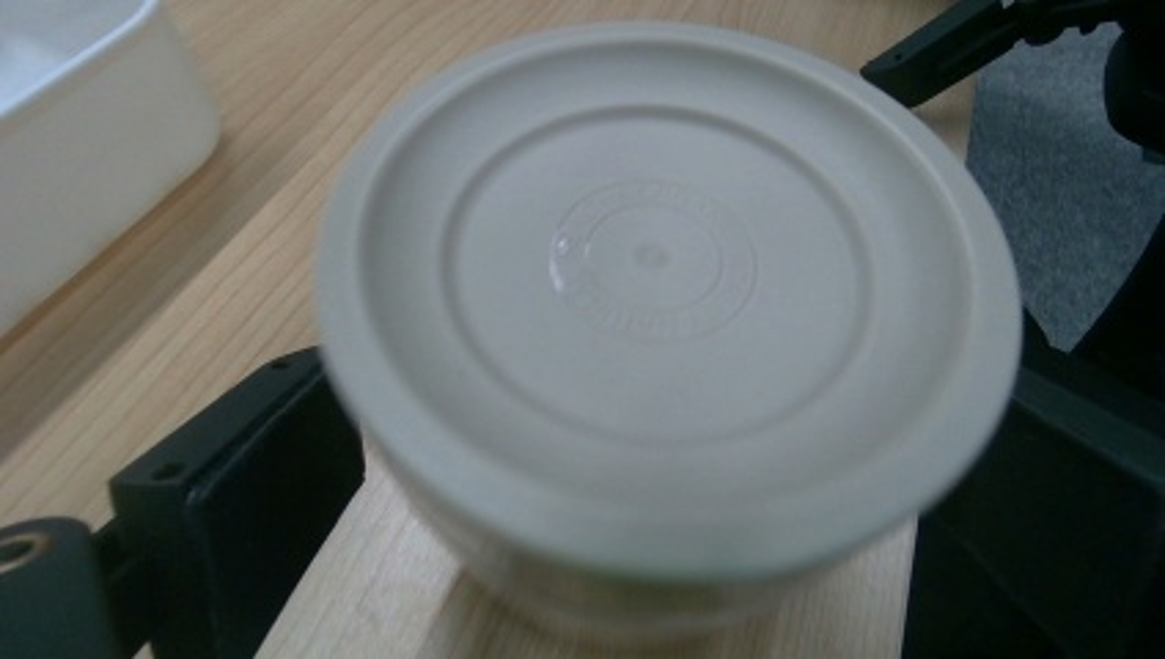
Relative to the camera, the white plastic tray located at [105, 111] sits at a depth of 15 centimetres.
